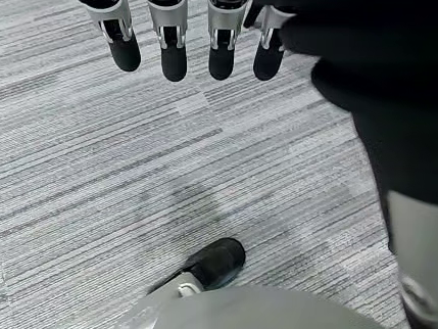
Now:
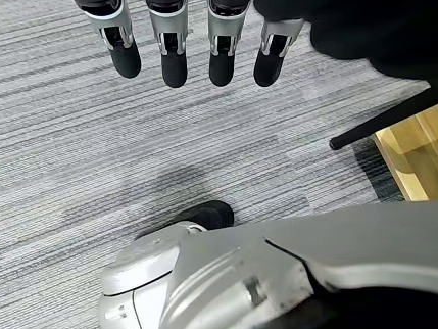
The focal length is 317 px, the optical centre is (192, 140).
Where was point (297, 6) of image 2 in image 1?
on the gripper
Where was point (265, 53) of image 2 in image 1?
on the gripper
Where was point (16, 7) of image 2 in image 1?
[43, 125]
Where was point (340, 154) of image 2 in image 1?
hidden
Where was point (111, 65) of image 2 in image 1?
[141, 178]
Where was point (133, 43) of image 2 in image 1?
on the gripper
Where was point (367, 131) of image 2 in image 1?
out of view
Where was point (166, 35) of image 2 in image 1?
on the gripper
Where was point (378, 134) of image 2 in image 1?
out of view
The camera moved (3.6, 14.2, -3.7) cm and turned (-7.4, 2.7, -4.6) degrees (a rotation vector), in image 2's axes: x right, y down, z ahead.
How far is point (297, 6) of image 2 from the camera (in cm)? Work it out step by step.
Same point in image 1: it moves with the camera, so can't triangulate
Depth by eye ≈ 6.5 cm
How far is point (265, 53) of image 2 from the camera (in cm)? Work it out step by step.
Same point in image 1: it moves with the camera, so can't triangulate
Depth by eye ≈ 16.9 cm
